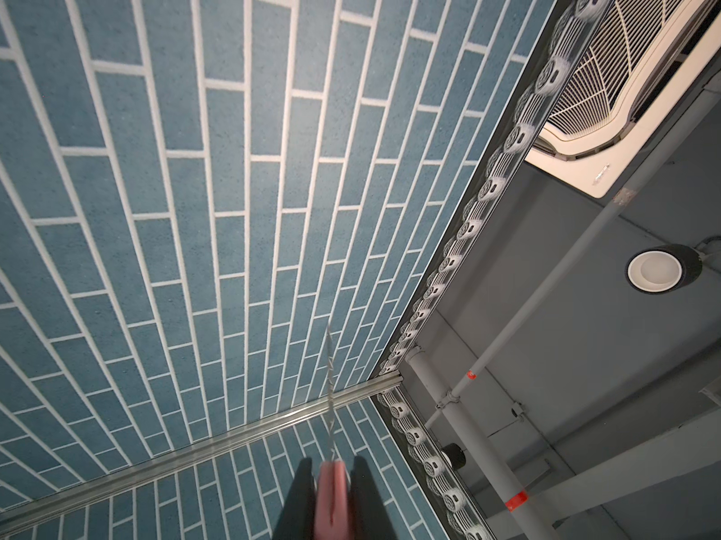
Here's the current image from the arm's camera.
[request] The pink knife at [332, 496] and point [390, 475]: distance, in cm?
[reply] Best guess: 79 centimetres.
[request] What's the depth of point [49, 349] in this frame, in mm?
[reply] I'd say 338 millimetres.
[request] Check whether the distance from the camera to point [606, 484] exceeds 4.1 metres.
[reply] No.
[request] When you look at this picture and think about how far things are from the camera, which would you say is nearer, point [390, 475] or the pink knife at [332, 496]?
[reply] The pink knife at [332, 496] is closest.
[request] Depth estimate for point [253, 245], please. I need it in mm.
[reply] Around 395 millimetres.
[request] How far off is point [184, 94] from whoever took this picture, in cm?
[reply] Its depth is about 27 centimetres.
